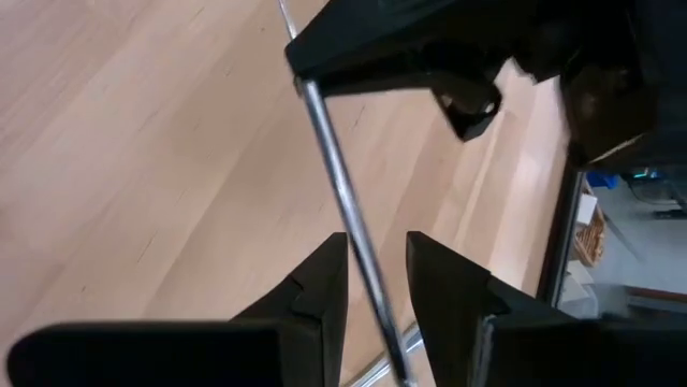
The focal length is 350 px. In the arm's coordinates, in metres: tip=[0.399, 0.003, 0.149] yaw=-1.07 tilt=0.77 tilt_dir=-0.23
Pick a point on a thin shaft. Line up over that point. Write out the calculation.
Thin shaft: at (342, 199)
Where the gripper would land: (372, 250)
Gap right in the picture ≈ -0.009 m
Gap up in the picture ≈ 0.016 m
Picture right, in the arm's axes = (cos(yaw), sin(yaw)) = (cos(-1.07), sin(-1.07)) = (0.480, -0.877)
Picture up, in the arm's axes = (-sin(yaw), cos(yaw)) = (0.877, 0.480)
Move = gap right · picture right + gap up · picture up = -0.009 · (0.480, -0.877) + 0.016 · (0.877, 0.480) = (0.010, 0.016) m
New position = tip + move = (0.399, 0.003) + (0.010, 0.016) = (0.409, 0.019) m
Length of the move = √(0.010² + 0.016²) = 0.019 m
Lined up before the move (within 0.02 m)? 0.019 < 0.02, so yes
